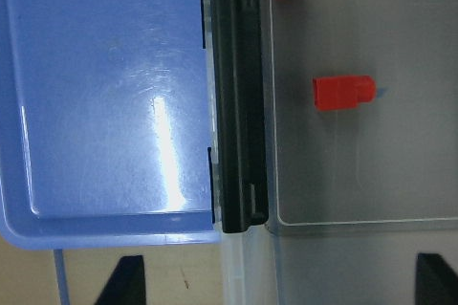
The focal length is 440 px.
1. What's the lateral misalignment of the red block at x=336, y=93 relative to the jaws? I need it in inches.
2.8 in right.
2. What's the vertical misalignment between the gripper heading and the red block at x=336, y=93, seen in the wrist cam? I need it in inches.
1.4 in up.
